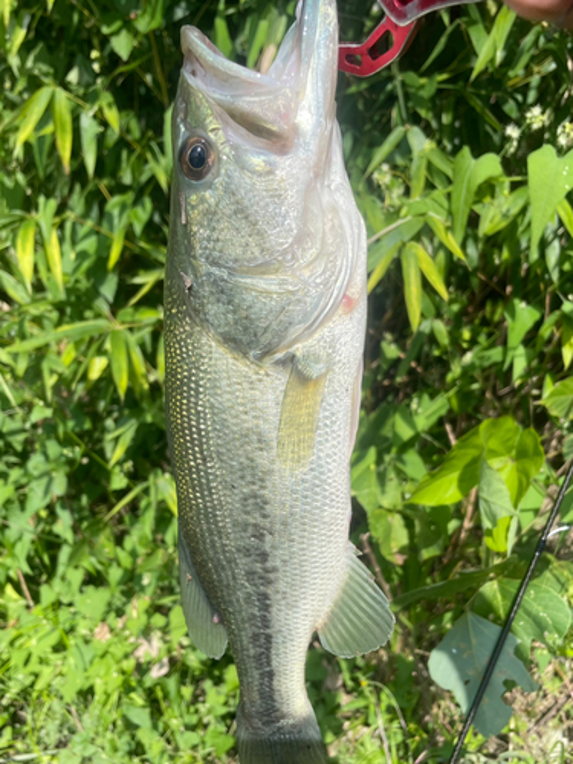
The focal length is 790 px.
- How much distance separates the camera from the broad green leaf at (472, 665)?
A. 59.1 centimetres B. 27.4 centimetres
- A
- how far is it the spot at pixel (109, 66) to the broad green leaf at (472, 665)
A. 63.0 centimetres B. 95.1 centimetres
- A
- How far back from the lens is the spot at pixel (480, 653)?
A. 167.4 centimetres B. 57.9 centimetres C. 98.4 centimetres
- B
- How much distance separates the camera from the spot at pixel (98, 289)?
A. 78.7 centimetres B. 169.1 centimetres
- A
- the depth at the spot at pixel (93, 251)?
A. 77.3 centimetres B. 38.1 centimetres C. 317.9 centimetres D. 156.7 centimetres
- A
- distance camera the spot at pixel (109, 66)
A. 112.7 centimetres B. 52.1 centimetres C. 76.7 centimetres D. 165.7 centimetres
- C
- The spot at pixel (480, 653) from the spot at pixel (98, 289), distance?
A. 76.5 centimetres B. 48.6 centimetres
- B
